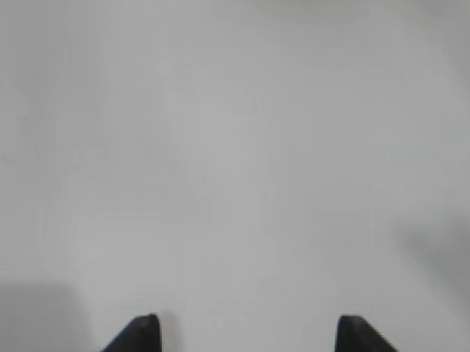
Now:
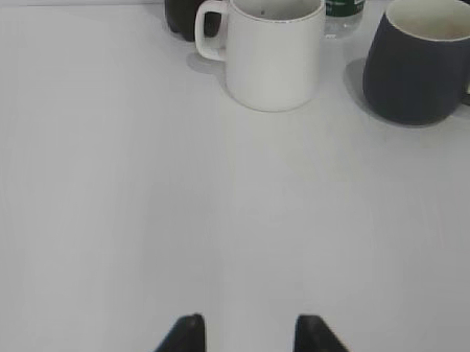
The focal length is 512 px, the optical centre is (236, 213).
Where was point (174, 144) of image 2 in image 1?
[26, 13]
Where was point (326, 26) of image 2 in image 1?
out of view
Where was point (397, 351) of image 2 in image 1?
[289, 218]
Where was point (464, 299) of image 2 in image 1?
[350, 158]
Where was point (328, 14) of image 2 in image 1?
out of view
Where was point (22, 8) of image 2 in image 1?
out of view
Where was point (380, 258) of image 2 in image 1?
[269, 125]
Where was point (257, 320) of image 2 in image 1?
[147, 206]
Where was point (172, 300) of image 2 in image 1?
[50, 196]
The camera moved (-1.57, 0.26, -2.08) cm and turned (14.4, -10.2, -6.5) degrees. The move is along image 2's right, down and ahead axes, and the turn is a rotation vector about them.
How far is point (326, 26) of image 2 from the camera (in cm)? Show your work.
In image 1: out of view, so can't triangulate
Depth by eye ≈ 54.8 cm
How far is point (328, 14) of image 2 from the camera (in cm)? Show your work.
In image 1: out of view, so can't triangulate
Depth by eye ≈ 53.7 cm
